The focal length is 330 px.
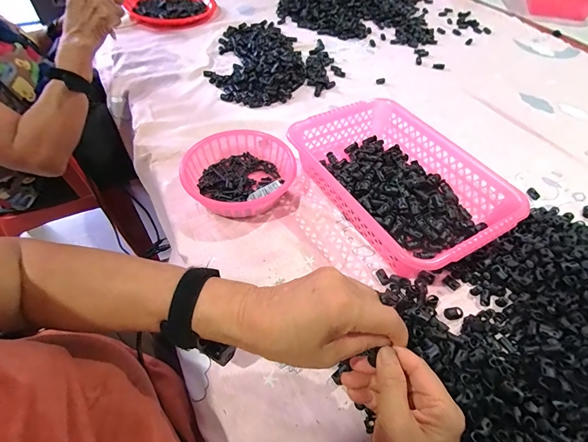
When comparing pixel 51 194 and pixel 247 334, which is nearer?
pixel 247 334

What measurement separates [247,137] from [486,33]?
867 mm

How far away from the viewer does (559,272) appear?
1.288ft

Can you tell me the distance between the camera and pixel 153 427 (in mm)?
270

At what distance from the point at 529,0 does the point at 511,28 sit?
0.262m

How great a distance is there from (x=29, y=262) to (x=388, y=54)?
2.944 ft

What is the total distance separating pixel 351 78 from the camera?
2.561ft

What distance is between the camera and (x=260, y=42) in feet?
2.645

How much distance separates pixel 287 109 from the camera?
2.218 feet

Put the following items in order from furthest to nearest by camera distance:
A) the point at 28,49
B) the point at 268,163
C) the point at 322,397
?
the point at 28,49
the point at 268,163
the point at 322,397

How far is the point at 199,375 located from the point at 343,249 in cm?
23.8

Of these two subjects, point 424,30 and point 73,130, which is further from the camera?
point 424,30

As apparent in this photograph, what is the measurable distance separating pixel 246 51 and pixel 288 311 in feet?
2.444

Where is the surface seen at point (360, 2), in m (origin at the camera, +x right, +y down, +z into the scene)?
(0.209, -0.687, 1.032)

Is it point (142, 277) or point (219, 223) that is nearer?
point (142, 277)

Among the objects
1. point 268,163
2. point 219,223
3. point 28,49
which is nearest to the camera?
point 219,223

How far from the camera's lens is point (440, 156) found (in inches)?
20.46

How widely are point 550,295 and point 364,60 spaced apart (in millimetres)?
691

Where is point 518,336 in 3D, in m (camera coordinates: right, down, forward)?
(0.259, 0.133, 0.379)

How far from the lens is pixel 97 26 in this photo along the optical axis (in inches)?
22.52

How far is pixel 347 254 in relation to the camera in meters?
0.455

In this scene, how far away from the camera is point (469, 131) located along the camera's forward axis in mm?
648

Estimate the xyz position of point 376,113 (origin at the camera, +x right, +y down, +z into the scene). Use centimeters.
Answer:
(14.7, -19.1, 58.4)
